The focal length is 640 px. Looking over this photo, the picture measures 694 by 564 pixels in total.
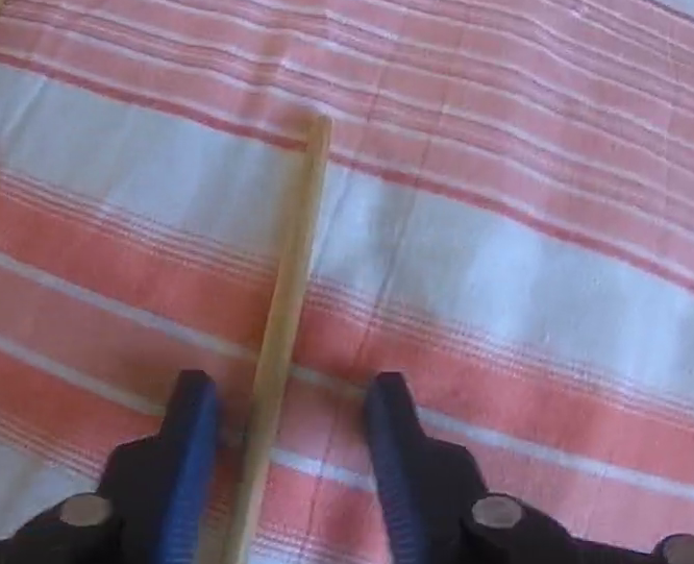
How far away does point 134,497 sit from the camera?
8.2 cm

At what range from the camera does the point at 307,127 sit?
138 mm

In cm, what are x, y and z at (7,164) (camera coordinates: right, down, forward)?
(-7.8, -2.6, 13.1)

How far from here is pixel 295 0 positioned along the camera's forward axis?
0.478ft

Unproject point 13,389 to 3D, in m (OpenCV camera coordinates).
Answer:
(-0.069, 0.024, 0.120)

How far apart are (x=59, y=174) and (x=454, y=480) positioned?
0.104 metres

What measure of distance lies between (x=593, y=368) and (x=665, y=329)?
0.83 inches

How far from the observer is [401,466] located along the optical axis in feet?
0.312

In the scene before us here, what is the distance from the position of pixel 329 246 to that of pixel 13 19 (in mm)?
102

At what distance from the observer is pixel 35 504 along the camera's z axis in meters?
0.116

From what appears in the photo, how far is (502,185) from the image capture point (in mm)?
137

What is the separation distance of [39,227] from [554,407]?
117 mm

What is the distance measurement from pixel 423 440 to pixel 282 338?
0.039 m

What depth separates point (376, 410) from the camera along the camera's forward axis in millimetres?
114

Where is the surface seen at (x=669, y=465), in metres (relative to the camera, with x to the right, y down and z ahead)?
(0.072, 0.042, 0.126)

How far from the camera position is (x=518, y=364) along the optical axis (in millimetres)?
129

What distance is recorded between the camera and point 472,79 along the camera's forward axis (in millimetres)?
143

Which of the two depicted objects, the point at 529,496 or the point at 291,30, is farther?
the point at 291,30

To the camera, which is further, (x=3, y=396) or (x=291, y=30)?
(x=291, y=30)
